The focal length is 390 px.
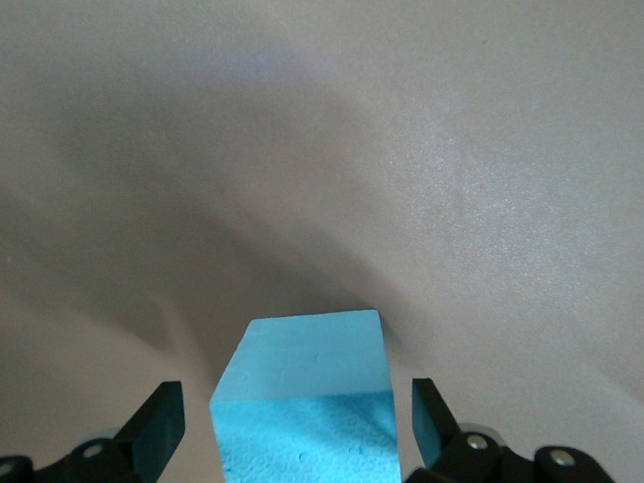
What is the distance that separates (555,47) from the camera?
5.83 inches

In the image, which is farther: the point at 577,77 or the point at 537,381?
the point at 537,381

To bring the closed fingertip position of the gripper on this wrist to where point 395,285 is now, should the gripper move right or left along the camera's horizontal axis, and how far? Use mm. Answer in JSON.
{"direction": "right", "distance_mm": 43}

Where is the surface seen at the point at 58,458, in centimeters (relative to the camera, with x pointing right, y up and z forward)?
(-14.0, -11.3, 20.3)

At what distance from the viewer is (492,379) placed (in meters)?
0.18

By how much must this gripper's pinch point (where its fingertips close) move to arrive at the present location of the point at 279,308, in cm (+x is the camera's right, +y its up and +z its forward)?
(-1.0, 3.0, 1.5)

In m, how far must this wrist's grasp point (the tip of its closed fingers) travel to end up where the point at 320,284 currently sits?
0.04

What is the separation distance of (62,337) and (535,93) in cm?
23.7

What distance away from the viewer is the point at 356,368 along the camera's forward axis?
0.435 ft

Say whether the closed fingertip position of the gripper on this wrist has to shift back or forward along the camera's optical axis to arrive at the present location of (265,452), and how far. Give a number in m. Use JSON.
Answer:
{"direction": "back", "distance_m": 0.040}

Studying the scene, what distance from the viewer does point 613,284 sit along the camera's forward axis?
169 millimetres

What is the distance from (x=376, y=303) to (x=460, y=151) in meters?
0.07

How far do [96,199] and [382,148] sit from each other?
0.13m

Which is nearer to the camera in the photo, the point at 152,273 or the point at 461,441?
the point at 461,441

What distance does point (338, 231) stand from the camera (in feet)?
0.56

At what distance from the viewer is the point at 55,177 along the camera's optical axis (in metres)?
0.17

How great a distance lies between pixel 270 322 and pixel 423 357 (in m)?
0.07

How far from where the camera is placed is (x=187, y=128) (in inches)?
6.35

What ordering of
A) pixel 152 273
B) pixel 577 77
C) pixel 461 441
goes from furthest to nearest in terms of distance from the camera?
pixel 152 273 > pixel 577 77 > pixel 461 441

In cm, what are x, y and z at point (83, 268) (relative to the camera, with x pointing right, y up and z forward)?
(-11.1, -1.2, 17.8)

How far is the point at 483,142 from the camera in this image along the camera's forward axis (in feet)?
0.52

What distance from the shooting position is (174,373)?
189mm

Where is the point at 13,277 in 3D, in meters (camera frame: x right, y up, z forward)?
(-0.145, -0.016, 0.180)

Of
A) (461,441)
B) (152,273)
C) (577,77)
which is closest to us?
(461,441)

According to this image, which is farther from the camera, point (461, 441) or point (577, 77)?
point (577, 77)

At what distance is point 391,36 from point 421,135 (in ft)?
0.13

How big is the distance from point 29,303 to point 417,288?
0.18m
